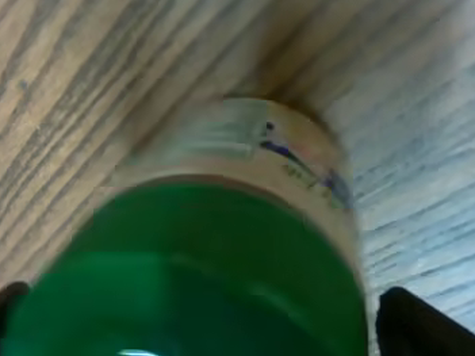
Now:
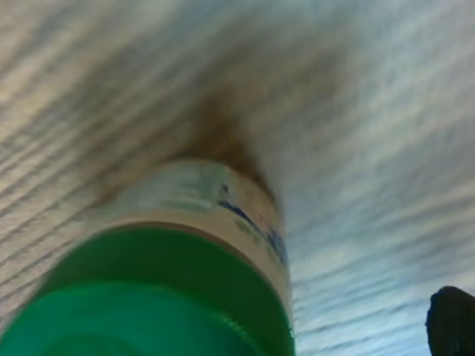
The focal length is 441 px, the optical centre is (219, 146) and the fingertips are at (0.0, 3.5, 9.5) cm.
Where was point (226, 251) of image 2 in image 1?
[269, 202]
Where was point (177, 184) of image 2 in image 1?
[211, 128]
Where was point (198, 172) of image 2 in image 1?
[236, 111]
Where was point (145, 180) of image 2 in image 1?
[176, 129]
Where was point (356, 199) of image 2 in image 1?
[448, 117]
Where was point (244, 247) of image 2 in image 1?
[292, 195]
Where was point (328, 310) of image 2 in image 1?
[430, 252]
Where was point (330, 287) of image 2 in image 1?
[430, 225]
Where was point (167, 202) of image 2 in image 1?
[196, 149]
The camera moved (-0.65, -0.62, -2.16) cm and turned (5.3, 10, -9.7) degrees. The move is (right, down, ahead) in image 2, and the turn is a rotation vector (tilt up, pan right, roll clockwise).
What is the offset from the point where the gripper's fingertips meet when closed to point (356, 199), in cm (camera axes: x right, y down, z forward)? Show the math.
In image 1: (448, 117)
Lens distortion: small
With the camera's turn undone = (448, 117) rotated by (-5.3, -10, 9.7) degrees = (356, 188)
Shift in y = 188 - 199 = -11 px
Pixels from centre = 188 - 146 = 42 px
Depth = (focal length · move down - pixels from centre · move ahead) / shift = (441 · (-0.62) - 42 · (-2.16)) / (-11) = (-273.42 - (-90.72)) / (-11) = -182.7 / (-11) = 16.6 cm
Right of the camera = (x - centre x) · depth / focal length = (356 - 219) · 16.6 / 441 = 5.2 cm
Down from the camera = (y - centre y) · depth / focal length = (199 - 146) · 16.6 / 441 = 2.0 cm
From the fingertips = (right, down, depth) - fingertips = (5.2, 2.0, 16.6) - (0.0, 3.5, 9.5) = (5.2, -1.5, 7.1) cm
Between the fingers? no
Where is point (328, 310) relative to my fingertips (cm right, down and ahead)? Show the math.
In image 1: (430, 252)
Lens distortion: small
With the camera's turn undone = (430, 252) rotated by (-5.3, -10, 9.7) degrees = (324, 315)
Shift in y = 315 - 310 = 5 px, too small to triangulate
Estimated depth ≈ 17.2 cm
Right of the camera = (x - centre x) · depth / focal length = (328 - 219) · 17.2 / 441 = 4.3 cm
Down from the camera = (y - centre y) · depth / focal length = (310 - 146) · 17.2 / 441 = 6.4 cm
From the fingertips = (right, down, depth) - fingertips = (4.3, 6.4, 17.2) - (0.0, 3.5, 9.5) = (4.3, 2.9, 7.7) cm
Between the fingers? no
